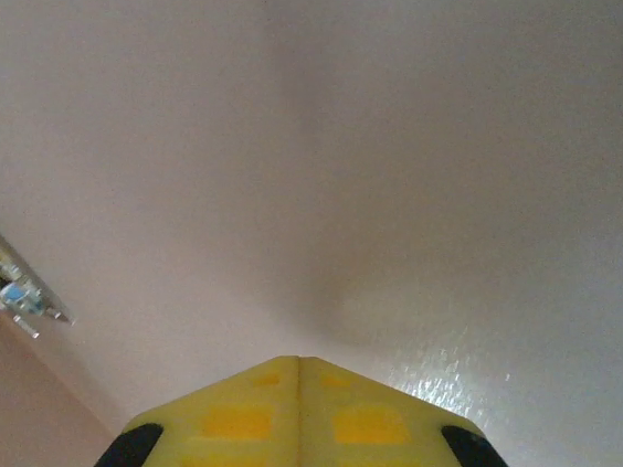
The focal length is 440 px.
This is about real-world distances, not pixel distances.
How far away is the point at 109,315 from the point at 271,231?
89 millimetres

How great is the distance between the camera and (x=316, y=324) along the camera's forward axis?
0.098 m

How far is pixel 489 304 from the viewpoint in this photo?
0.072 meters

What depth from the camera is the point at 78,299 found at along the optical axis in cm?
14.4

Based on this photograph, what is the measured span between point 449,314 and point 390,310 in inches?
0.44

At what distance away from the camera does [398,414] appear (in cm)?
6.9

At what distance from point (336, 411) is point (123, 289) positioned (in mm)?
83

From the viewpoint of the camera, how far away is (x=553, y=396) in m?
0.079

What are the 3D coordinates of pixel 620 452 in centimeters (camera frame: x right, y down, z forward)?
(5.5, 3.9, 8.1)

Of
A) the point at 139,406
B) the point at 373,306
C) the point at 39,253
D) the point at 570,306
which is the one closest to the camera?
the point at 570,306

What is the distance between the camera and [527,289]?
67 millimetres

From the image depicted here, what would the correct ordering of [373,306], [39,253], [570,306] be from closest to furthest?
[570,306] → [373,306] → [39,253]

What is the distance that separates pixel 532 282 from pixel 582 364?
0.019 m

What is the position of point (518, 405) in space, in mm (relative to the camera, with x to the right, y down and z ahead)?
(40, 33, 85)

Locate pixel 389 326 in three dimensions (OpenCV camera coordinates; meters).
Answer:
(0.015, 0.018, 0.087)

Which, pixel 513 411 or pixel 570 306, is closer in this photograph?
pixel 570 306

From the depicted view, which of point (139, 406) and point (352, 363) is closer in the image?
point (352, 363)

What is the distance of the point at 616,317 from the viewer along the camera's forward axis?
0.063 m

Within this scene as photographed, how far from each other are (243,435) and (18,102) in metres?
0.088

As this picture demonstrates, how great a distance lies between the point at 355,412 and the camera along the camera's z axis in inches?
2.82

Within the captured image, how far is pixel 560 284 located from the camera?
6.4cm

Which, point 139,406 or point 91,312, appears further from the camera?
point 139,406
